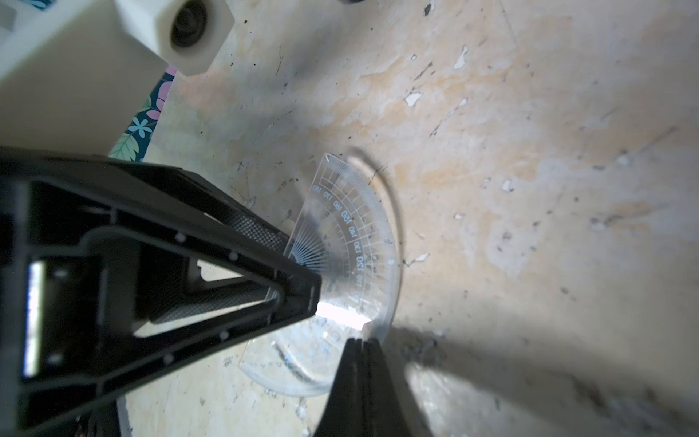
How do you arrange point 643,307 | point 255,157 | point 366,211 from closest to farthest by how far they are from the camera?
1. point 643,307
2. point 366,211
3. point 255,157

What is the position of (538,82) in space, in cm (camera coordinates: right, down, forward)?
(6.1, -4.2, 8.4)

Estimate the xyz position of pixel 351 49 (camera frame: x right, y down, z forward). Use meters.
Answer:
(-0.006, -0.091, 0.146)

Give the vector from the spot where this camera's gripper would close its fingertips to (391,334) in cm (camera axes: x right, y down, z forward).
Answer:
(1.1, -0.7, -0.1)

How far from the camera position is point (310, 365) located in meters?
0.112

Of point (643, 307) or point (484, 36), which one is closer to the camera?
point (643, 307)

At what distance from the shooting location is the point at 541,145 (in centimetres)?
8.0

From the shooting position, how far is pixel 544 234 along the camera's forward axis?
7.4cm

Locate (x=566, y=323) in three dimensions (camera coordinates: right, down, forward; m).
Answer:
(0.057, 0.029, 0.068)

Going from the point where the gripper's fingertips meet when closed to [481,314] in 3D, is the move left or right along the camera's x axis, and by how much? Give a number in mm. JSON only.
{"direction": "right", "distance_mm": 38}

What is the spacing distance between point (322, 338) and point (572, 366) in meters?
0.089

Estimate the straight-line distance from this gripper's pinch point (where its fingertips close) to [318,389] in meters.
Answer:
0.032

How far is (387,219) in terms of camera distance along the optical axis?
106 millimetres

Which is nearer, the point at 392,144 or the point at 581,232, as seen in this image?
the point at 581,232

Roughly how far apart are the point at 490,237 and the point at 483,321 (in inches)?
1.01

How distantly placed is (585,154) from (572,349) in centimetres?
5.2

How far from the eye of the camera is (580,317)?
6.6cm

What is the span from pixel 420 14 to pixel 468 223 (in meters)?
0.102

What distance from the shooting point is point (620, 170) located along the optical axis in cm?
6.8

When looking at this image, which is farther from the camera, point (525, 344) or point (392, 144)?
point (392, 144)

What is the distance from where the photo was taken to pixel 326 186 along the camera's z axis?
130 millimetres

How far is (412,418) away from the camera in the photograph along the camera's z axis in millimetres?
84

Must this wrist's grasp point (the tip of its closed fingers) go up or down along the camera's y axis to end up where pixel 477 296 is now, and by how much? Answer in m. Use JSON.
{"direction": "up", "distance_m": 0.025}

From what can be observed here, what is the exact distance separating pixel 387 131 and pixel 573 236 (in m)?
0.079

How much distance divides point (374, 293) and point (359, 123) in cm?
8.0

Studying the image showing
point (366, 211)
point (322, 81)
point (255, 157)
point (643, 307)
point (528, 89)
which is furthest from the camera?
point (255, 157)

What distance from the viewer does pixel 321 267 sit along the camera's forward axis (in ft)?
0.399
